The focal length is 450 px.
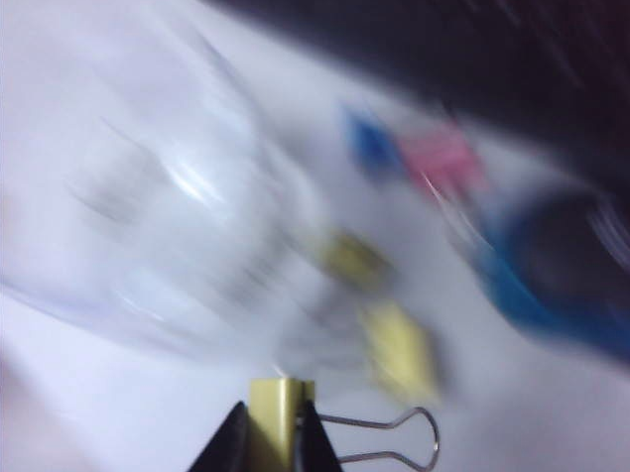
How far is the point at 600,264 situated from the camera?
0.438 ft

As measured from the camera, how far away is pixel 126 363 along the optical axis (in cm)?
18.2

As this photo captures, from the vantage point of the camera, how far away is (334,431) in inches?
6.23

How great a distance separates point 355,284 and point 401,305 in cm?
2.0

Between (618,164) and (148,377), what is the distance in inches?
7.55

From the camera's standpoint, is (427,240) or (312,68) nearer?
(427,240)

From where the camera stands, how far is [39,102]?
0.25 metres

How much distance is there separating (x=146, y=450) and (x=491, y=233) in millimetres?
153

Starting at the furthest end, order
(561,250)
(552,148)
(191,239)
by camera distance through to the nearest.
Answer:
(191,239) > (552,148) > (561,250)

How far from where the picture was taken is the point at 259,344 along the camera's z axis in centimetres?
17.5

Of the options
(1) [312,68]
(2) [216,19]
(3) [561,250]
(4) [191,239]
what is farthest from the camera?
(2) [216,19]

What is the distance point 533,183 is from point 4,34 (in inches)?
12.60

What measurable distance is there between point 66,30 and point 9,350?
19.2cm

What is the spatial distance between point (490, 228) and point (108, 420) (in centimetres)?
16.5

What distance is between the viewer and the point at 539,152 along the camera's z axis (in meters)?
0.18

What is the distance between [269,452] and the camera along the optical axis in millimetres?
90

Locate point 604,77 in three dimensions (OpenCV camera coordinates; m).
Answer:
(0.109, -0.059, 0.168)

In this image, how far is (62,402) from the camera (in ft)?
0.59

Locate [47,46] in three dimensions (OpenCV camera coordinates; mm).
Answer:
(-160, -114, 271)

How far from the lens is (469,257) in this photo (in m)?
0.17

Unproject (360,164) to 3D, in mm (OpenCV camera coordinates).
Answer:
(20, -32, 200)

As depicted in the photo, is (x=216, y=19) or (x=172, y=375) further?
(x=216, y=19)

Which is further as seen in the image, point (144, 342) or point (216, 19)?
point (216, 19)
